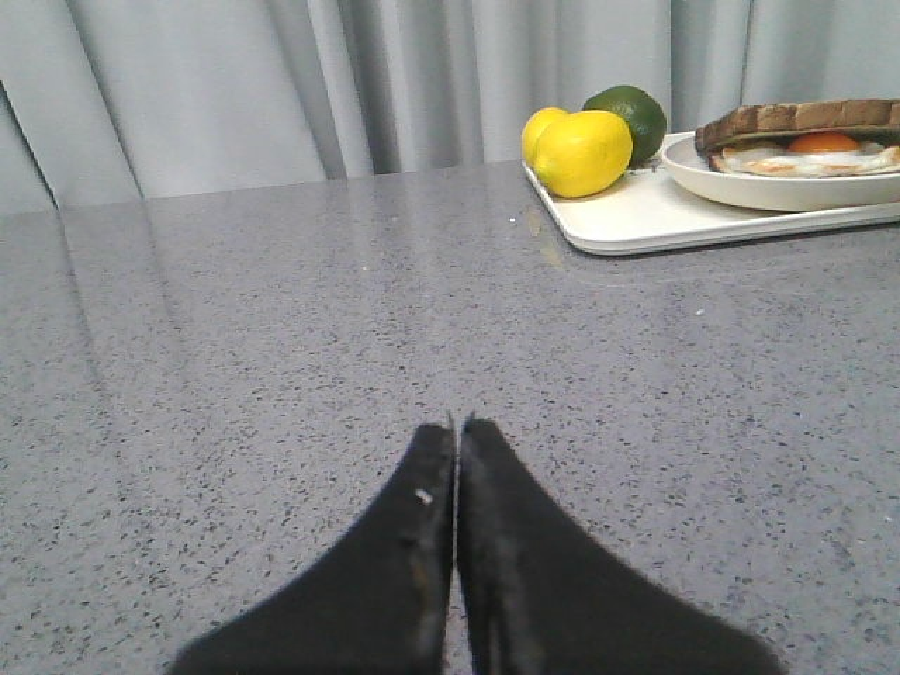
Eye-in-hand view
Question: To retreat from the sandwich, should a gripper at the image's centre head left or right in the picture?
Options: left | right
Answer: left

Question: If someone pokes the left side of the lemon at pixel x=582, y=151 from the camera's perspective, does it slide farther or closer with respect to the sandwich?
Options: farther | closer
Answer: closer

